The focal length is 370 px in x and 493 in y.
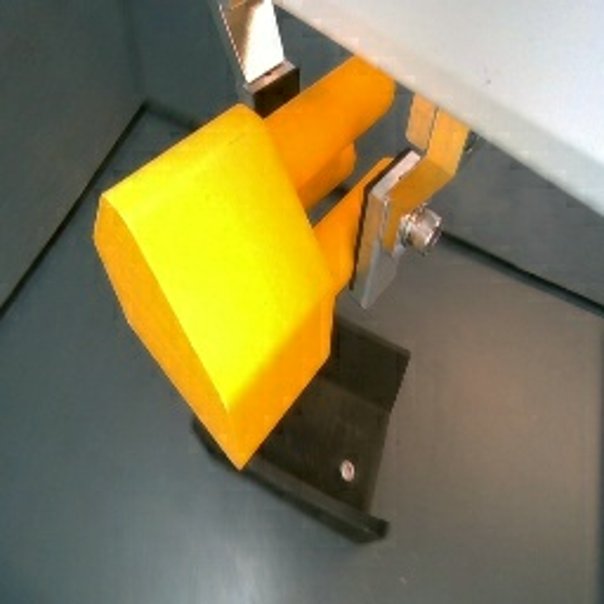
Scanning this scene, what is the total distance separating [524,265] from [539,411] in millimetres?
104

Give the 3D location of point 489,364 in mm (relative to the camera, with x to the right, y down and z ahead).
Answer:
(167, 39, 315)

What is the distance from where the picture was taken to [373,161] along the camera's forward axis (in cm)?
35.6

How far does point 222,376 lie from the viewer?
0.09 meters

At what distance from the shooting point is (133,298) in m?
0.11

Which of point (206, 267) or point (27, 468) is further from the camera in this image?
point (27, 468)

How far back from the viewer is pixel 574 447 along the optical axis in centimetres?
29.1

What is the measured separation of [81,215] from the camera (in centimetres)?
35.6

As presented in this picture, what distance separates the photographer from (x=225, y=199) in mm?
94

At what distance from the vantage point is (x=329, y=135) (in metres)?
0.13

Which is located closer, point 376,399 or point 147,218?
point 147,218

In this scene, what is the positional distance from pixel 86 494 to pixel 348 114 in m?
0.27

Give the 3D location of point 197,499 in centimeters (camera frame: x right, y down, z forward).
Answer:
(-7.2, 10.7, 26.9)

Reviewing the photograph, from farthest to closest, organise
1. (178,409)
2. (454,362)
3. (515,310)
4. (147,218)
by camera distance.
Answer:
(515,310), (454,362), (178,409), (147,218)

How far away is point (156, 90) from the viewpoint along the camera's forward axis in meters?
0.40

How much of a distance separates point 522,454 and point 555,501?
3.1 cm

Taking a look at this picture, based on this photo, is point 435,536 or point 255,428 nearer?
point 255,428

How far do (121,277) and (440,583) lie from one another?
10.26 inches

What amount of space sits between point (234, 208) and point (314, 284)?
2.7cm

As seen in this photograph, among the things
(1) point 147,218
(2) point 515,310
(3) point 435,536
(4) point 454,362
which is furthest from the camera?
(2) point 515,310

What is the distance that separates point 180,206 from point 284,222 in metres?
0.03

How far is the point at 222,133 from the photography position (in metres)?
0.10

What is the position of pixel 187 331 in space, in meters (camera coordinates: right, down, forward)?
(-0.025, 0.005, 0.085)
